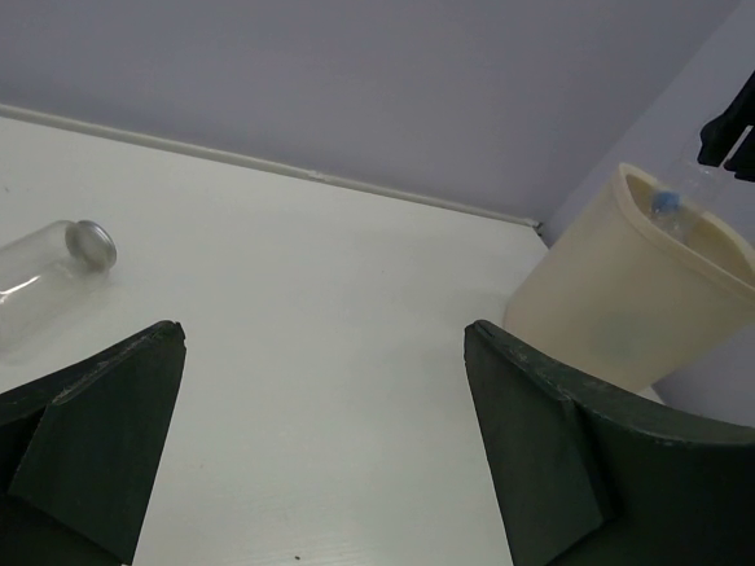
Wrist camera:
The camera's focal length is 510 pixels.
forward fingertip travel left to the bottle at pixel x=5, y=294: 16.2 cm
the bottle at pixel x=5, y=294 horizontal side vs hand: left
